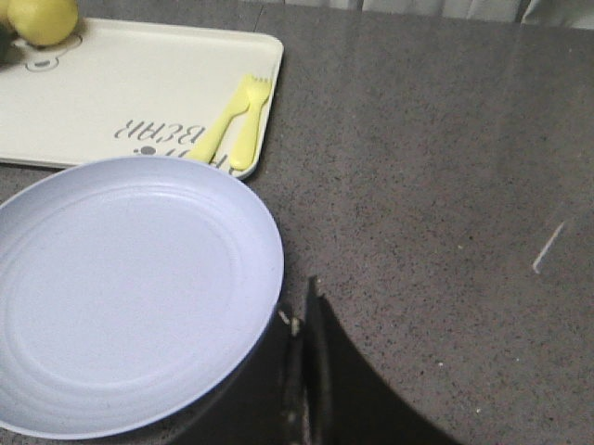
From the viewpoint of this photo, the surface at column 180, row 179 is 15.1 in away.
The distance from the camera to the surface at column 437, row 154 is 17.7 in.
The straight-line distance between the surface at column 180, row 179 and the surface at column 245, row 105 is 5.3 in.
